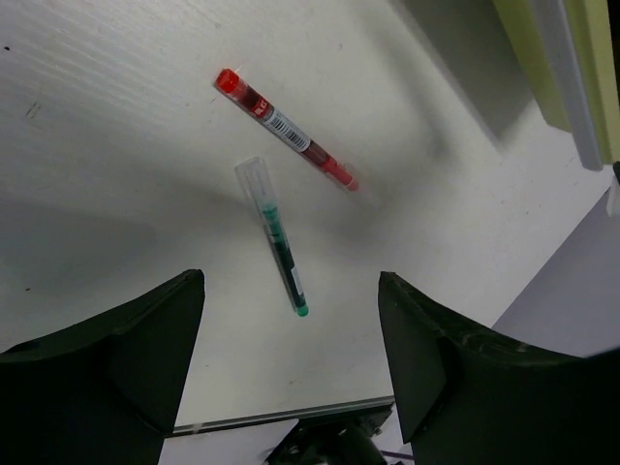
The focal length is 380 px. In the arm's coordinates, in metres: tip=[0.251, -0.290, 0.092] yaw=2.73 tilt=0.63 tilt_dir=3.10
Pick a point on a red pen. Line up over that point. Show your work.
Red pen: at (229, 82)
Going straight down, the gripper lands at: (211, 193)
Error right in the image ≈ 0.014 m
Error up in the image ≈ 0.056 m
Image right, in the arm's axes = (cos(yaw), sin(yaw)) = (cos(2.73), sin(2.73)) = (-0.916, 0.400)
Image up, in the arm's axes = (-sin(yaw), cos(yaw)) = (-0.400, -0.916)
Move = error right * image right + error up * image up = 0.014 * (-0.916, 0.400) + 0.056 * (-0.400, -0.916) = (-0.035, -0.046) m
New position = tip + move = (0.251, -0.290) + (-0.035, -0.046) = (0.216, -0.336) m
Length of the move = sqrt((-0.035)^2 + (-0.046)^2) = 0.058 m
Lined up before moving (within 0.02 m)? 0.058 >= 0.02, so no
